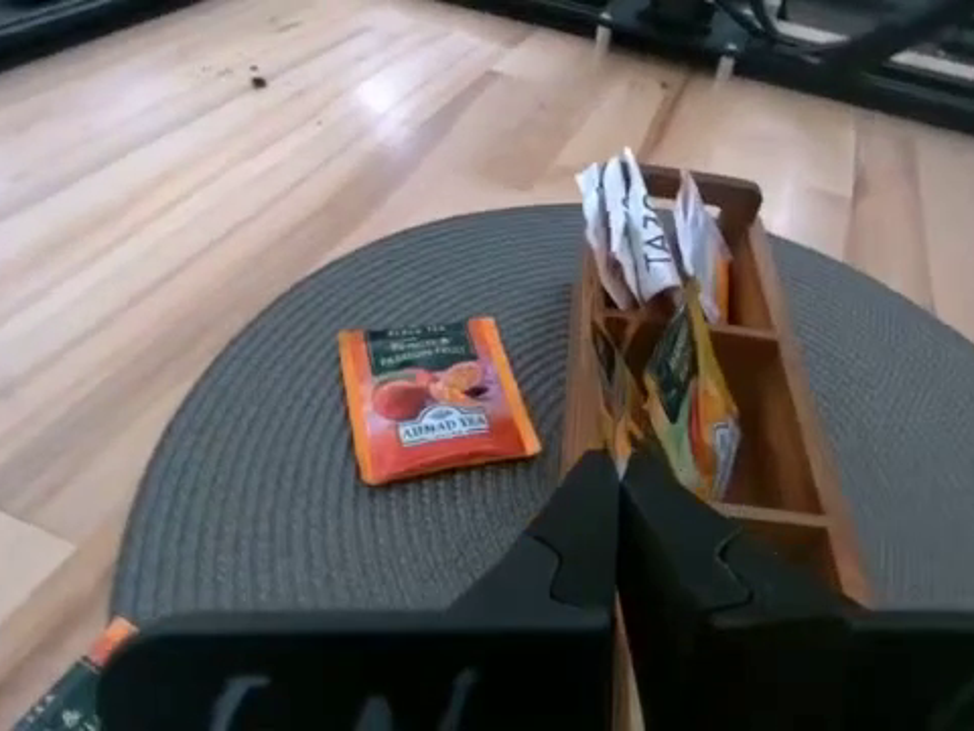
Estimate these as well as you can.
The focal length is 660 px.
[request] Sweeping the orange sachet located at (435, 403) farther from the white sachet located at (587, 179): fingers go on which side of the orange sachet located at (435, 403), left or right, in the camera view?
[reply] right
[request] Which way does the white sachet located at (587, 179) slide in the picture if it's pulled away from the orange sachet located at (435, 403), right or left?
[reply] right
